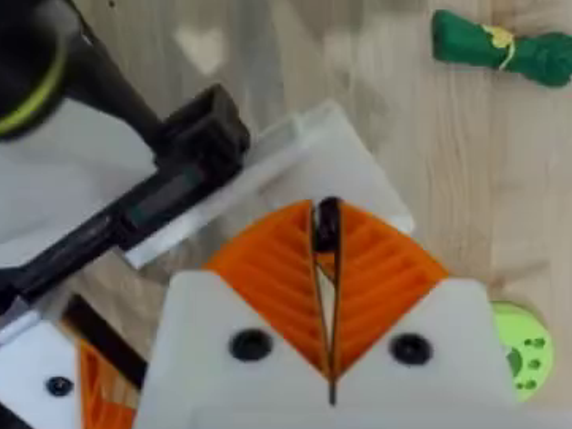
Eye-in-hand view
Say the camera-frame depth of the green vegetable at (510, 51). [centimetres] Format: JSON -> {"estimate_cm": 34.5}
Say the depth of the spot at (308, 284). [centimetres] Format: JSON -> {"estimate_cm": 16.6}
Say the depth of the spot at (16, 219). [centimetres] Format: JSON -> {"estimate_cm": 15.6}
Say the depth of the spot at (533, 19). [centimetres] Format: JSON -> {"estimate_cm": 36.2}
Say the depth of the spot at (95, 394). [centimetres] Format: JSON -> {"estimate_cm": 24.1}
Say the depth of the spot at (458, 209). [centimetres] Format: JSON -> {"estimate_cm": 40.7}
